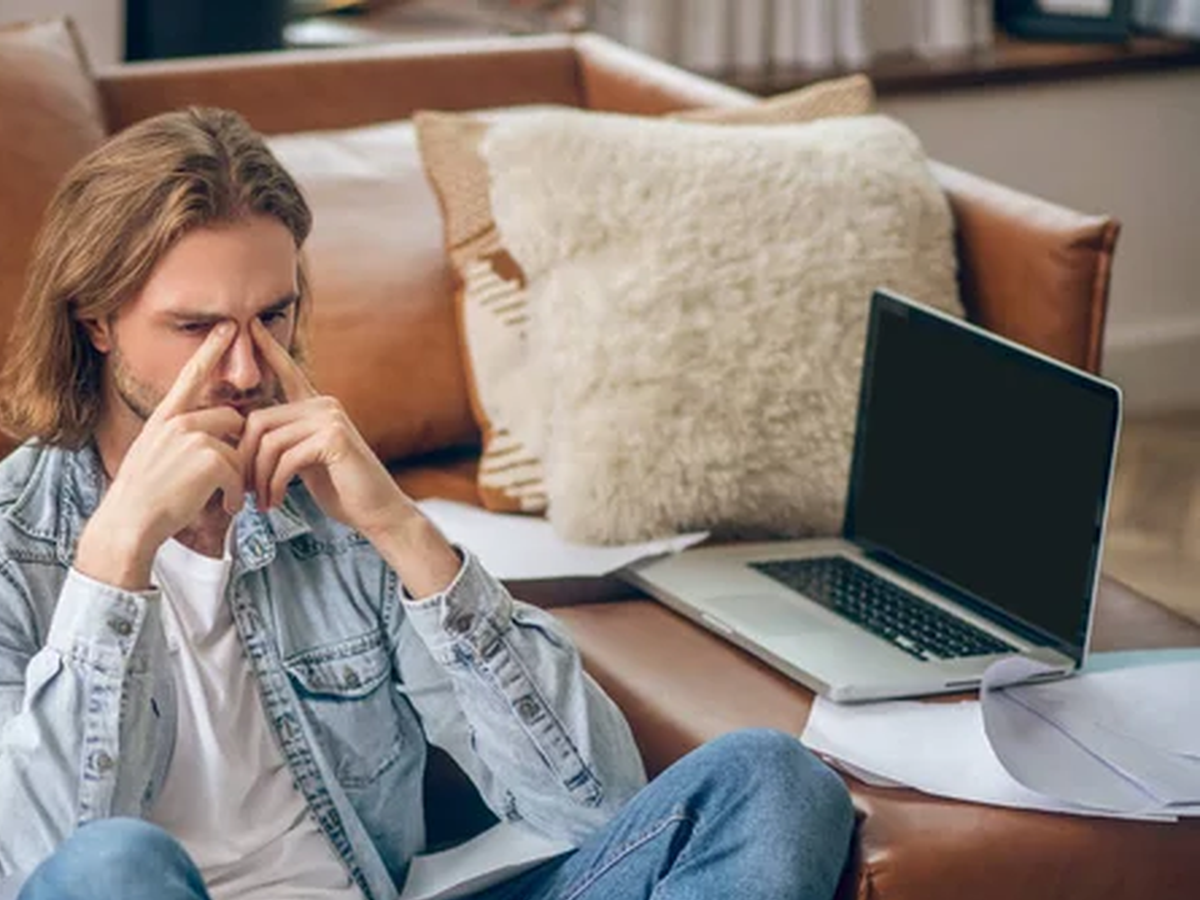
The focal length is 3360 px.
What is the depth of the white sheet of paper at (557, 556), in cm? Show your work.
Edges: (417, 504), (707, 538)
Physical size ≈ 25.9 cm
Apparent size = √((707 − 417)² + (538 − 504)²) = 292 px
Depth = focal length × physical size ÷ apparent size = 3360 × 25.9 ÷ 292 = 298.0 cm
